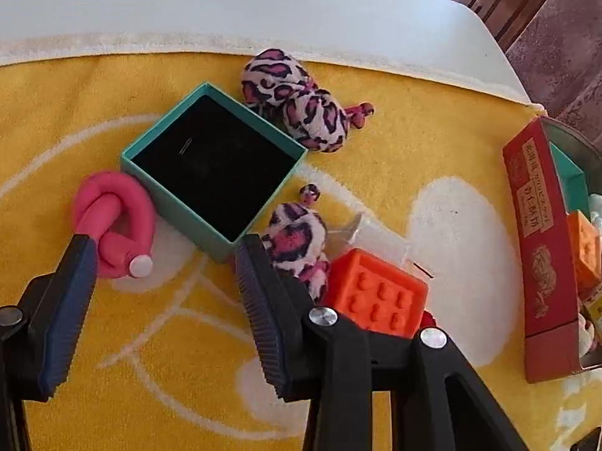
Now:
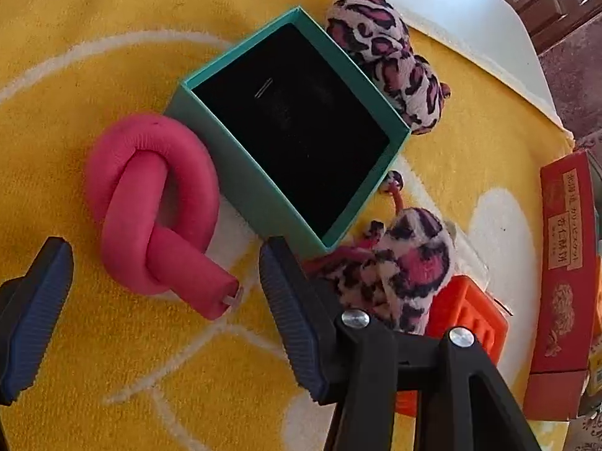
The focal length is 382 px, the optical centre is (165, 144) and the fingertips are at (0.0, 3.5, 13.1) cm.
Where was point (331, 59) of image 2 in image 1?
[238, 113]
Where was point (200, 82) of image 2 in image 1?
[137, 152]
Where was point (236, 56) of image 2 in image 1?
[163, 128]
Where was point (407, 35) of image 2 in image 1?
[311, 75]
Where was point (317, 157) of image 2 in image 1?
[230, 185]
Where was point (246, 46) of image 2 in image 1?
[169, 119]
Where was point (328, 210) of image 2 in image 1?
[239, 222]
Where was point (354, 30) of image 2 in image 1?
[258, 86]
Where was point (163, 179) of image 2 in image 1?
[118, 209]
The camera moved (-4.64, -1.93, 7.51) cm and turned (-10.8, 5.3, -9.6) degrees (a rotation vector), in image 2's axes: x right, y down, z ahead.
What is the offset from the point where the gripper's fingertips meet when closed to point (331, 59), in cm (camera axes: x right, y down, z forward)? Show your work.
Same point in image 1: (238, 113)
Lens distortion: too large to triangulate
Estimated depth ≈ 16.4 cm
Right of the camera ≈ 7.8 cm
Down from the camera ≈ -4.0 cm
Offset = (right, down, depth) − fingertips = (7.8, -4.0, 16.4) − (0.0, 3.5, 13.1) = (7.8, -7.5, 3.3) cm
If I closed now, would that point be between the fingertips? no
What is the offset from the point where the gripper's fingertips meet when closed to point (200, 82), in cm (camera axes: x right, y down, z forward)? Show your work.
Same point in image 1: (137, 152)
Lens distortion: small
Corrected for the turn = (137, 152) rotated by (10.8, -5.3, 9.6) degrees = (106, 71)
Parallax in x = 106 − 200 = -94 px
Pixels from centre = 106 − 165 = -59 px
Depth = (focal length × move right − pixels from centre × move ahead) ÷ parallax = (382 × (-4.64) − (-59) × 7.51) ÷ (-94) = (-1772.48 − (-443.09)) ÷ (-94) = -1329.39 ÷ (-94) = 14.1 cm
Right of the camera = (x − centre x) × depth ÷ focal length = (200 − 165) × 14.1 ÷ 382 = 1.3 cm
Down from the camera = (y − centre y) × depth ÷ focal length = (82 − 144) × 14.1 ÷ 382 = -2.3 cm
Offset = (right, down, depth) − fingertips = (1.3, -2.3, 14.1) − (0.0, 3.5, 13.1) = (1.3, -5.8, 1.0) cm
If I closed now, would that point be between the fingertips? no
